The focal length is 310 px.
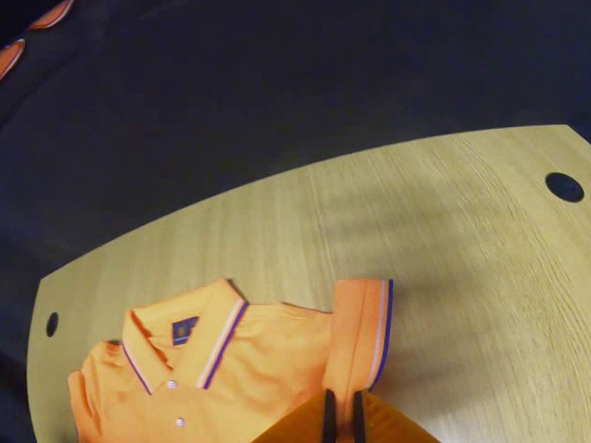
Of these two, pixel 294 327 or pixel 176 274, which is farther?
pixel 176 274

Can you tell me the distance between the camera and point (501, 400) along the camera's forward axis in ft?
0.484

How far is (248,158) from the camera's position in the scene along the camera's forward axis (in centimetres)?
37.0

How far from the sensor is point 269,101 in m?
0.295

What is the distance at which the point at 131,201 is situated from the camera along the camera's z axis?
1.299 feet

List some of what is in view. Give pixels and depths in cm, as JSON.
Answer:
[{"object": "shirt", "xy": [208, 386], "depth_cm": 23.7}, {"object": "table", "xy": [532, 321], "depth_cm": 18.0}]

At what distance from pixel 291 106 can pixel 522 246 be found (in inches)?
11.41

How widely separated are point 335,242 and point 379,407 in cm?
21.1

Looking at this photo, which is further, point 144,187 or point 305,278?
point 144,187

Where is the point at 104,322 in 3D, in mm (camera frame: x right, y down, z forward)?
(-285, 146, 342)

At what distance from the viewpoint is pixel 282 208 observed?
1.187 feet

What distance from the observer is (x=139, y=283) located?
36.4 centimetres

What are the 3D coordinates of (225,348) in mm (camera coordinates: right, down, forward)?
(-71, 136, 257)

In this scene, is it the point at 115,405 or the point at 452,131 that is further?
the point at 452,131

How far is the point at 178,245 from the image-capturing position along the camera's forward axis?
383 mm

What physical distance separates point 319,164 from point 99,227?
0.378 metres

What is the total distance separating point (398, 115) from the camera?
323 mm

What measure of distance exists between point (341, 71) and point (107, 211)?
0.392 metres
